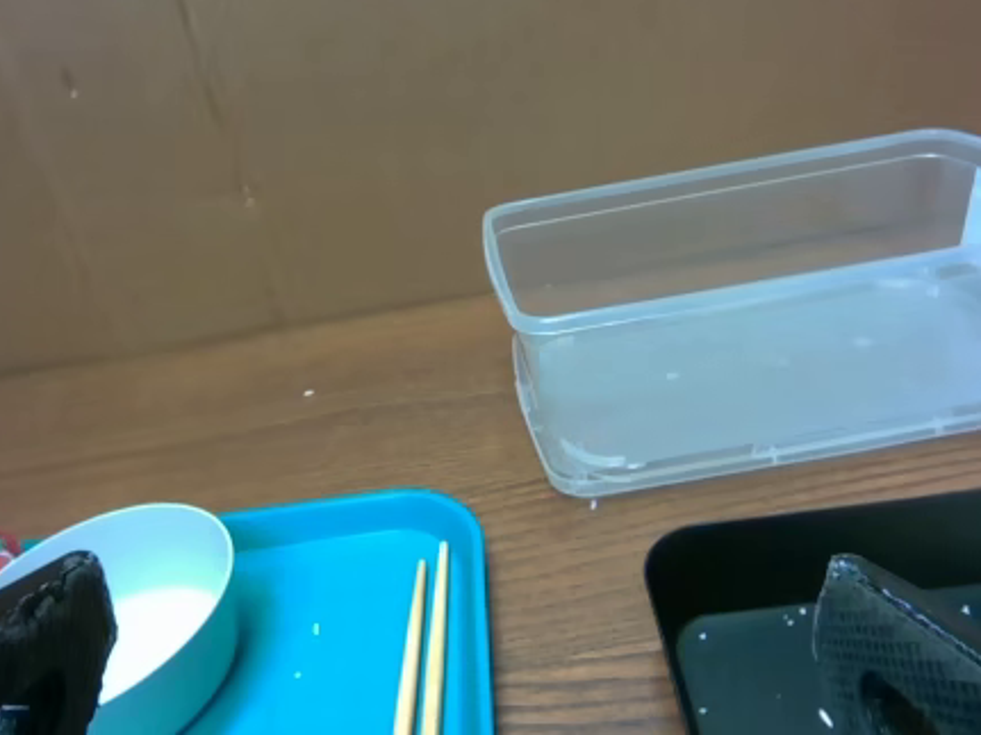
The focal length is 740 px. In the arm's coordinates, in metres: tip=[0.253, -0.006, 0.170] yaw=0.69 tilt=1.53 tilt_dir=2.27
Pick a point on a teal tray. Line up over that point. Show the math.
Teal tray: pixel (333, 551)
Going straight down, the gripper lands: below the picture
Error right in the picture ≈ -0.098 m
Error up in the picture ≈ 0.211 m
Picture right, in the arm's axes = (cos(yaw), sin(yaw)) = (cos(0.69), sin(0.69)) = (0.771, 0.637)
Picture up, in the arm's axes = (-sin(yaw), cos(yaw)) = (-0.637, 0.771)
Move = error right × picture right + error up × picture up = -0.098 × (0.771, 0.637) + 0.211 × (-0.637, 0.771) = (-0.210, 0.100) m
Goal = tip + move = (0.253, -0.006) + (-0.210, 0.100) = (0.043, 0.094) m
Distance to move = √((-0.210)² + 0.100²) = 0.233 m
Lined up before moving (within 0.02 m)? 0.233 ≥ 0.02, so no
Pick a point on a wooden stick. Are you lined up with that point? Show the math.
Wooden stick: pixel (417, 595)
Going straight down, the gripper lands: below the picture
Error right in the picture ≈ -0.052 m
Error up in the picture ≈ 0.171 m
Picture right, in the arm's axes = (cos(yaw), sin(yaw)) = (cos(0.69), sin(0.69)) = (0.771, 0.637)
Picture up, in the arm's axes = (-sin(yaw), cos(yaw)) = (-0.637, 0.771)
Move = error right × picture right + error up × picture up = -0.052 × (0.771, 0.637) + 0.171 × (-0.637, 0.771) = (-0.149, 0.099) m
Goal = tip + move = (0.253, -0.006) + (-0.149, 0.099) = (0.104, 0.093) m
Distance to move = √((-0.149)² + 0.099²) = 0.179 m
Lined up (within 0.02 m)? 0.179 ≥ 0.02, so no
